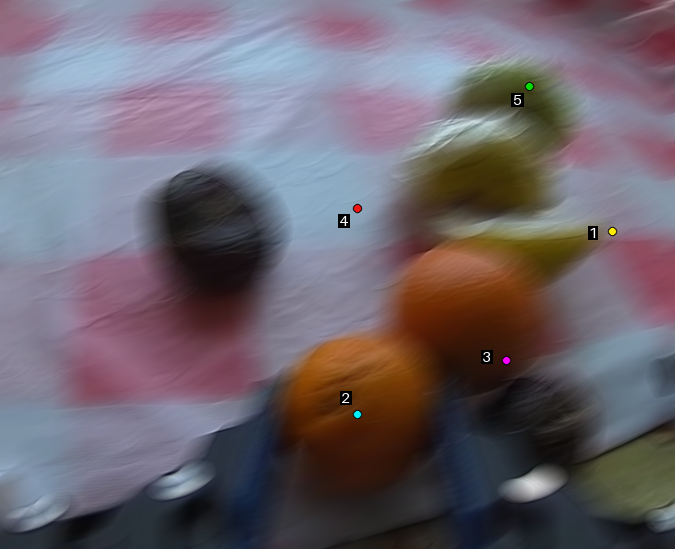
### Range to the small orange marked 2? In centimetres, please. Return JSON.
{"value_cm": 10.0}

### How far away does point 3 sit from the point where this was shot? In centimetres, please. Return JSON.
{"value_cm": 12.5}

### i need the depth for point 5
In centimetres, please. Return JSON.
{"value_cm": 18.8}

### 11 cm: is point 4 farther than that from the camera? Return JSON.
{"value": true}

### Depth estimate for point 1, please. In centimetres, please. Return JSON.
{"value_cm": 22.4}

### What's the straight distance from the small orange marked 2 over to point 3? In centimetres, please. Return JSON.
{"value_cm": 4.8}

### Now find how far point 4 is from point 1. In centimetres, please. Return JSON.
{"value_cm": 13.7}

